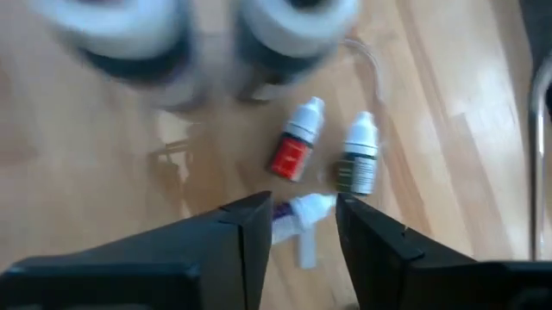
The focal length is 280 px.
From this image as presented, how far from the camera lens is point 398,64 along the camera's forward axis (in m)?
0.183

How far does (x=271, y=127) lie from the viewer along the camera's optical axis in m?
0.167

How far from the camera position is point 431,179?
0.624ft

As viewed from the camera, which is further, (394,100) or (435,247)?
(394,100)

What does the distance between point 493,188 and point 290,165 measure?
156mm

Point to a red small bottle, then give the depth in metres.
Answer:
[293, 148], 0.158 metres

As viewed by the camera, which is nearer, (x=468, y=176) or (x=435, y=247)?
(x=435, y=247)

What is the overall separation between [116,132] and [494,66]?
253mm

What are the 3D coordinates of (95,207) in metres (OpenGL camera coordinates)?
(-0.100, -0.027, -0.149)

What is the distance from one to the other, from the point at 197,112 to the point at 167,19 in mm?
95

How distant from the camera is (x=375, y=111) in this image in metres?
0.180

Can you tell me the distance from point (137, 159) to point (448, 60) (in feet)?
0.685

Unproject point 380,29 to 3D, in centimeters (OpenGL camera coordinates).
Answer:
(6.4, 8.2, -17.9)

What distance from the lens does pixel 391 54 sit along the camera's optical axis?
181mm

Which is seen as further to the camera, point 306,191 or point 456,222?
point 456,222

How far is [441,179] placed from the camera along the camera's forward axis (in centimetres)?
19.2

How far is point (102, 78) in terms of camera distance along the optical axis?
0.147 m

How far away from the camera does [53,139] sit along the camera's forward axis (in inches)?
5.65
